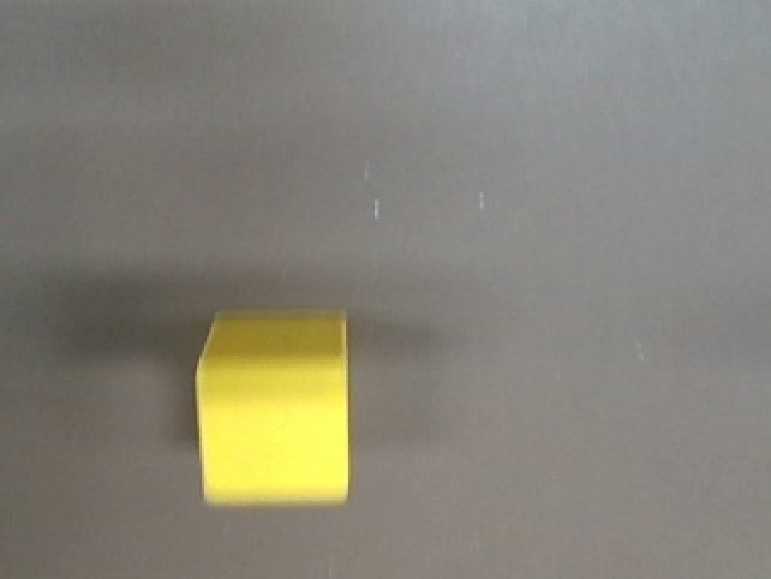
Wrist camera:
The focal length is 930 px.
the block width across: 50 mm
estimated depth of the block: 300 mm
